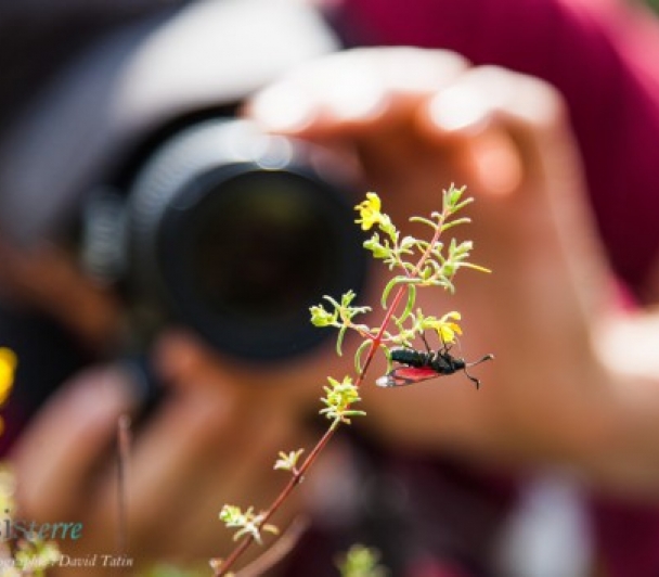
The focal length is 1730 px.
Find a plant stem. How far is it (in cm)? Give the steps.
Position in the image: (335, 425)
Edge pixels: (221, 575), (446, 214)
Size in the image = √((446 − 221)² + (575 − 214)²) = 425 px
Actual size ≈ 7.0 cm
Depth = focal length × actual size / size in the image = 1730 × 7.0 / 425 = 28.5 cm
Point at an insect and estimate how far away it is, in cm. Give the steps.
Position in the image: (425, 367)
Edge pixels: (375, 382), (493, 357)
Size in the image = √((493 − 375)² + (382 − 357)²) = 121 px
Actual size ≈ 2.0 cm
Depth = focal length × actual size / size in the image = 1730 × 2.0 / 121 = 28.6 cm
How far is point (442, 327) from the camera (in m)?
0.280
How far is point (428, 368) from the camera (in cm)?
28.7
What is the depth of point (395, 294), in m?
0.285
